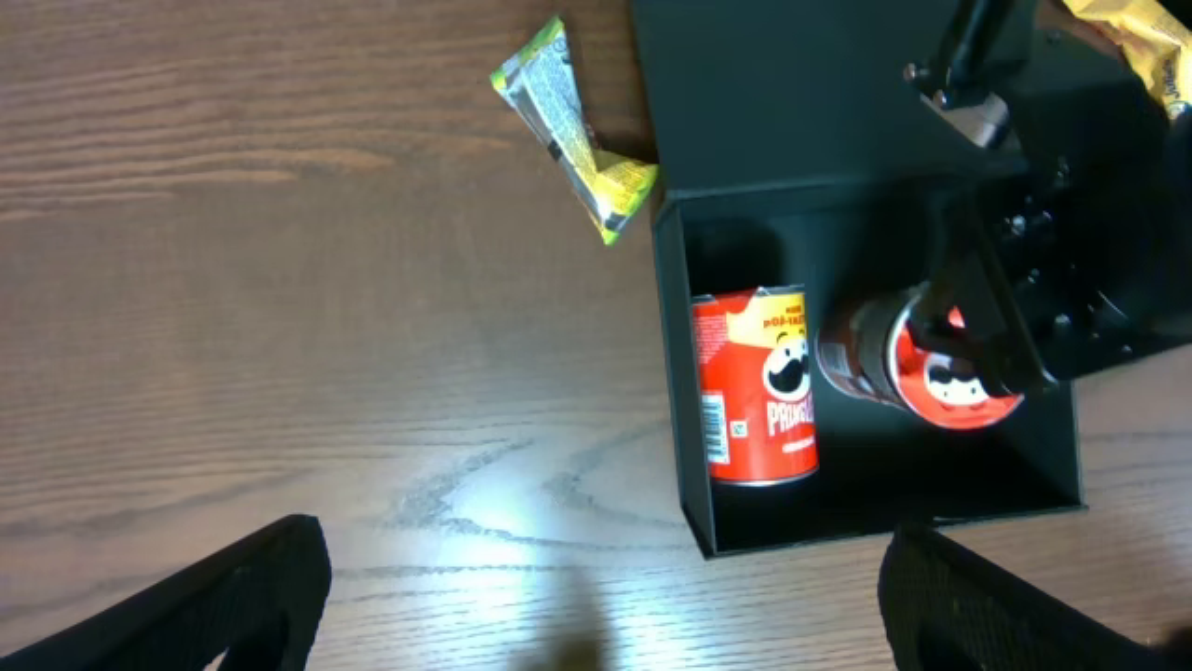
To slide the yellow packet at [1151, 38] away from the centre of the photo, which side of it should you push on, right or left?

left

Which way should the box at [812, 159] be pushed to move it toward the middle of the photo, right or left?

left

